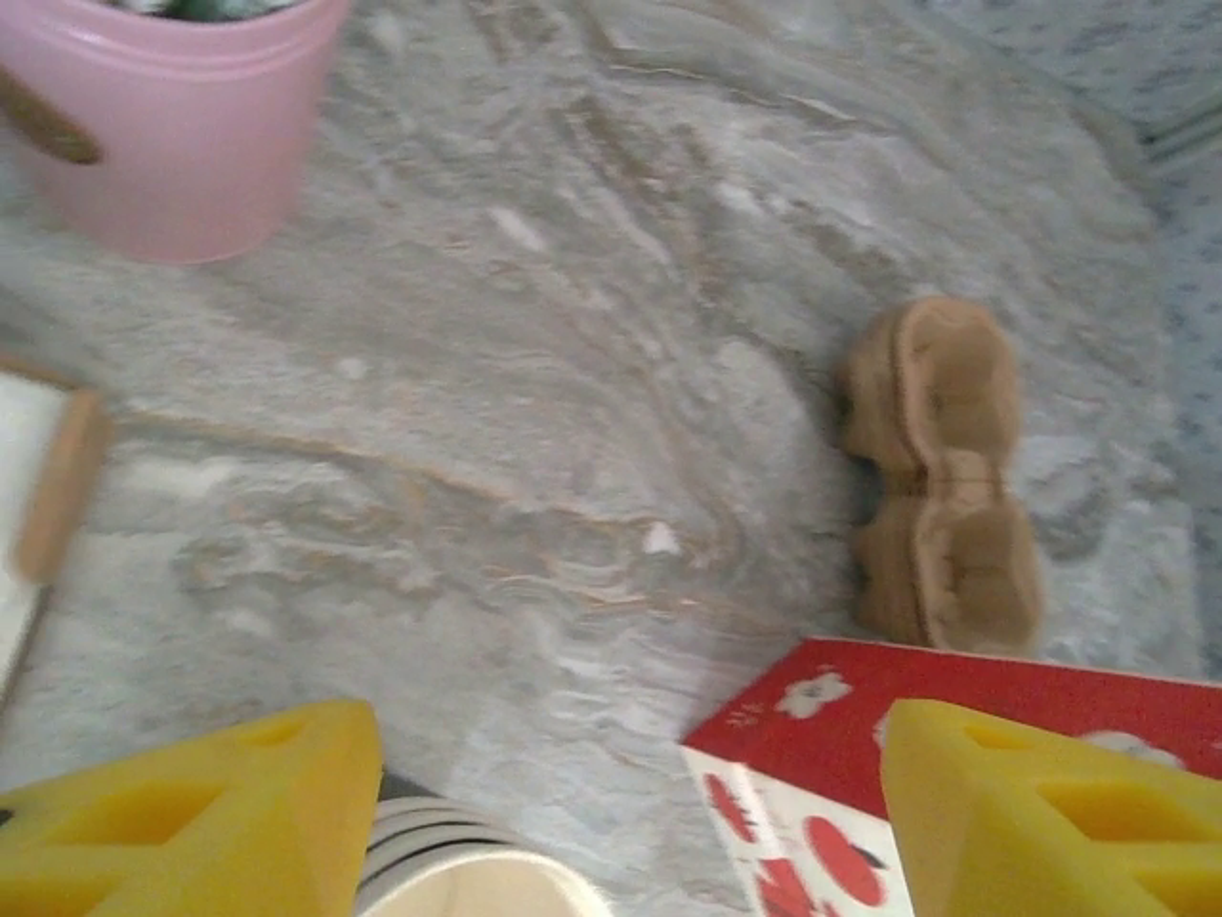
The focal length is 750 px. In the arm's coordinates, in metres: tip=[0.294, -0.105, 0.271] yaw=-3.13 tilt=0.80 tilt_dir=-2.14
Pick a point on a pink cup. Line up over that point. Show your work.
Pink cup: pixel (197, 109)
Where the gripper would land: (325, 646)
Error right in the image ≈ -0.063 m
Error up in the image ≈ 0.152 m
Image right, in the arm's axes = (cos(yaw), sin(yaw)) = (cos(-3.13), sin(-3.13)) = (-1.000, -0.012)
Image up, in the arm's axes = (-sin(yaw), cos(yaw)) = (0.012, -1.000)
Move = error right × image right + error up × image up = -0.063 × (-1.000, -0.012) + 0.152 × (0.012, -1.000) = (0.065, -0.151) m
New position = tip + move = (0.294, -0.105) + (0.065, -0.151) = (0.359, -0.256) m
Length of the move = √(0.065² + (-0.151)²) = 0.164 m
Already lined up (within 0.02 m)? 0.164 ≥ 0.02, so no
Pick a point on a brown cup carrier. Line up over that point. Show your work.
Brown cup carrier: pixel (940, 396)
Where the gripper would land: (325, 646)
Error right in the image ≈ 0.353 m
Error up in the image ≈ 0.150 m
Image right, in the arm's axes = (cos(yaw), sin(yaw)) = (cos(-3.13), sin(-3.13)) = (-1.000, -0.012)
Image up, in the arm's axes = (-sin(yaw), cos(yaw)) = (0.012, -1.000)
Move = error right × image right + error up × image up = 0.353 × (-1.000, -0.012) + 0.150 × (0.012, -1.000) = (-0.351, -0.154) m
New position = tip + move = (0.294, -0.105) + (-0.351, -0.154) = (-0.057, -0.259) m
Length of the move = √((-0.351)² + (-0.154)²) = 0.383 m
Already lined up (within 0.02 m)? 0.383 ≥ 0.02, so no
